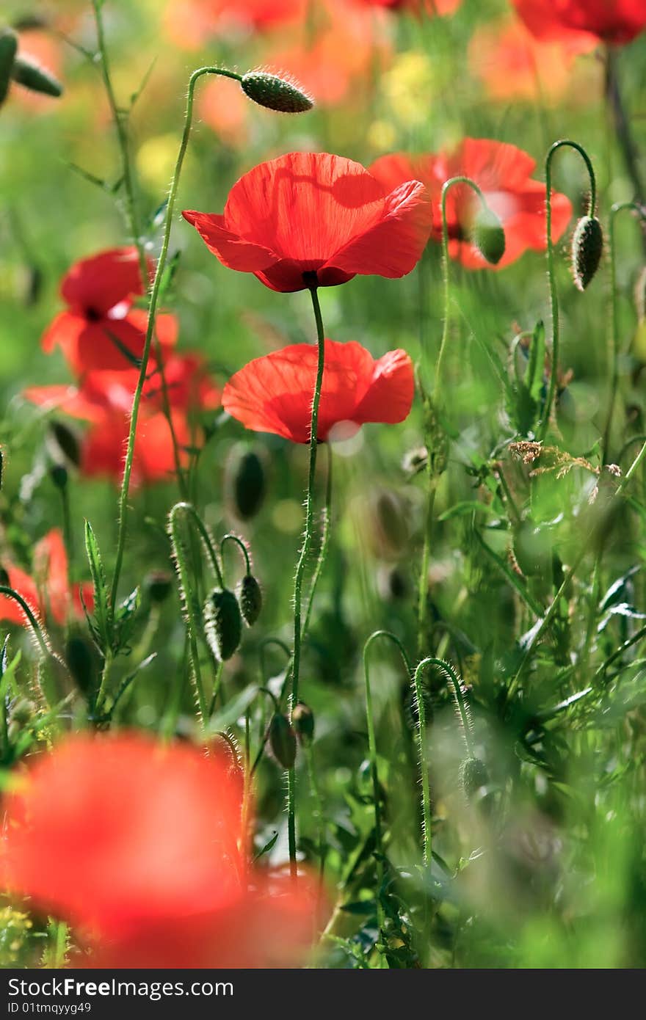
Find which of the surface at x=134, y=263 and the thin green stalk at x=299, y=577 lies farther from the camera.
The surface at x=134, y=263 lies farther out.

At what distance from the camera does the surface at x=344, y=406 appear? No need to be exact.
About 55 cm from the camera.

What distance separates the red poppy flower at x=316, y=224 from the camera? No need to be exact.
Approximately 51 cm.

Estimate depth: the poppy seed pod at x=586, y=250. No need to be exact.
Depth: 56 cm.

